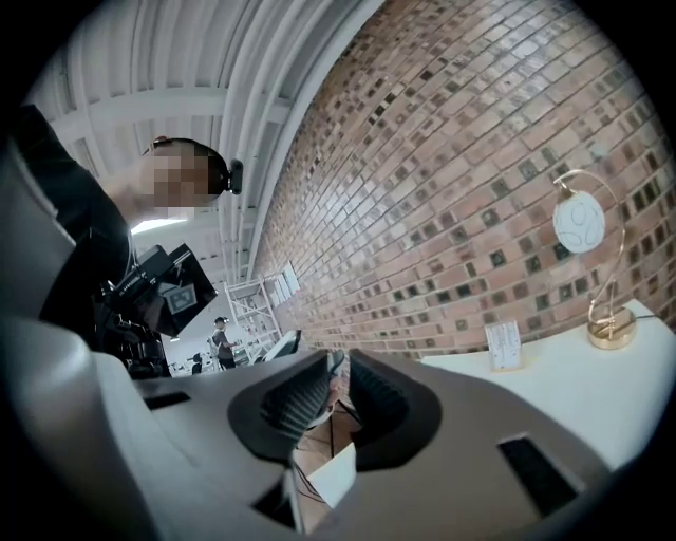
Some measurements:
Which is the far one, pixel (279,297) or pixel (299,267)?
pixel (279,297)

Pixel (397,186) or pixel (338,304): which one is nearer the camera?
pixel (397,186)

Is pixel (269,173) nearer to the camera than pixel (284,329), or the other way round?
pixel (269,173)

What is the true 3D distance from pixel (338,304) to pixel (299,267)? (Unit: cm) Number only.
53

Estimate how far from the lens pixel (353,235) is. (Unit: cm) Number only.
80

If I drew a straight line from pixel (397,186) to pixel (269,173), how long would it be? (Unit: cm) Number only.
152

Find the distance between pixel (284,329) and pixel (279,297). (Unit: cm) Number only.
56

